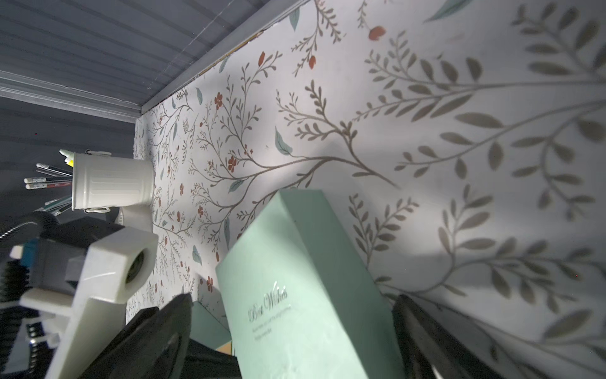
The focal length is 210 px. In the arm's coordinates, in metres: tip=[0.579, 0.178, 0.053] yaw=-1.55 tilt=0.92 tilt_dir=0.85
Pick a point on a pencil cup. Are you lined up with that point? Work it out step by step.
Pencil cup: pixel (111, 182)
Going straight down, the gripper lands at: (304, 303)
Error right in the image ≈ -0.422 m
Error up in the image ≈ 0.085 m
Image right, in the arm's axes = (cos(yaw), sin(yaw)) = (cos(-1.55), sin(-1.55)) = (0.021, -1.000)
Image up, in the arm's axes = (-sin(yaw), cos(yaw)) = (1.000, 0.021)
Move = error right × image right + error up × image up = -0.422 × (0.021, -1.000) + 0.085 × (1.000, 0.021) = (0.076, 0.424) m
Target = tip + move = (0.579, 0.178) + (0.076, 0.424) = (0.655, 0.602) m
Distance to move = √(0.076² + 0.424²) = 0.431 m
Lined up (within 0.02 m)? 0.431 ≥ 0.02, so no
